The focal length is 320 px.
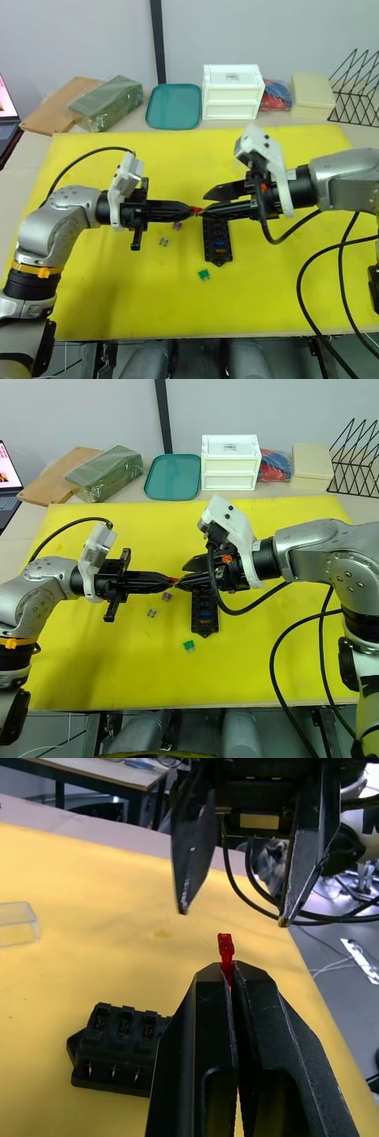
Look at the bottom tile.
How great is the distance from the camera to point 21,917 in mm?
288

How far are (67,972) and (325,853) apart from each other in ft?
0.703

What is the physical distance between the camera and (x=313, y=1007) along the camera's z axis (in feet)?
0.926

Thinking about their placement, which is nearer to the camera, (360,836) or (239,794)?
(239,794)

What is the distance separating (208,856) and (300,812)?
4.0cm

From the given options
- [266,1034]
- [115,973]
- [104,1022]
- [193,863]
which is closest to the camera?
[266,1034]

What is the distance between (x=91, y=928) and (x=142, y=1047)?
6.65 inches

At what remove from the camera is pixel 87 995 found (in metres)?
0.239

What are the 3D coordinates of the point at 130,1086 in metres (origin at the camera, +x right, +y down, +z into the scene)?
(-0.034, 0.080, 0.180)

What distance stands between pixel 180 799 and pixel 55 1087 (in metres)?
0.166

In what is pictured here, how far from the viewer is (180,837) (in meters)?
0.119

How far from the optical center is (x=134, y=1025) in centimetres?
19.5

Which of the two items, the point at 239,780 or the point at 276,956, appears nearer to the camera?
the point at 239,780

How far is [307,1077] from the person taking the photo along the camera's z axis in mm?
58

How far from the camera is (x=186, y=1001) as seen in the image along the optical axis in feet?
0.246

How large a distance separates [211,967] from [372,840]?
0.283 meters

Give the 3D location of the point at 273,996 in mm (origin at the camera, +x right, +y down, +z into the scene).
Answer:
(20, 11, 73)

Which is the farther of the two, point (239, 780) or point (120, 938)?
point (120, 938)

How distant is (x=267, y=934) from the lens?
0.378 m

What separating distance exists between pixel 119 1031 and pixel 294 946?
0.248 metres

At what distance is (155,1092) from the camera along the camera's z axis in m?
0.059

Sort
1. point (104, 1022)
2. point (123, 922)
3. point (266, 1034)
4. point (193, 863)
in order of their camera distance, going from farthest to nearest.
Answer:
point (123, 922), point (104, 1022), point (193, 863), point (266, 1034)

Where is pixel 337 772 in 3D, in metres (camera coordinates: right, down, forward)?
(0.061, -0.072, 0.126)
